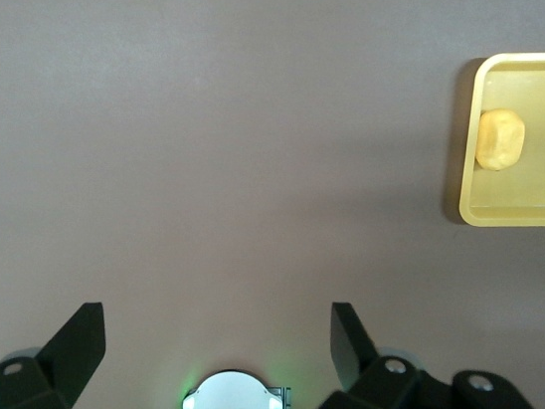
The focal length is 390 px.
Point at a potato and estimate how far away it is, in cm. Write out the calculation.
Pixel: (500, 138)
Edge pixels: (497, 170), (504, 110)
Apparent size = sqrt((504 - 497)**2 + (170 - 110)**2) = 60 px
True size ~ 8.9 cm
Depth = focal length * true size / apparent size = 390 * 8.9 / 60 = 57.9 cm
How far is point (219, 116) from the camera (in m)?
0.61
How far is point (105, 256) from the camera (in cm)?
67.1
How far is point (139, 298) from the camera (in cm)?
68.6
